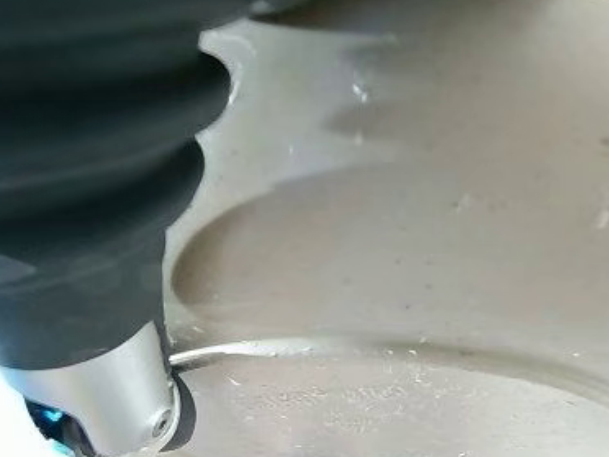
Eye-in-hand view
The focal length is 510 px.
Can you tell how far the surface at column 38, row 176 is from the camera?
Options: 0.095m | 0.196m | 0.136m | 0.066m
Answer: 0.066m
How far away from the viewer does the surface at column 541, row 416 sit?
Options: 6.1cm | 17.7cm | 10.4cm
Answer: 17.7cm
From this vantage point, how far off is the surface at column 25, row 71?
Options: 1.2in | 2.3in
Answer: 2.3in
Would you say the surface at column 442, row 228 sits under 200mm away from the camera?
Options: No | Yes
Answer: Yes
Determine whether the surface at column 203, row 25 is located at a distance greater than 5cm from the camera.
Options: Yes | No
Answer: Yes
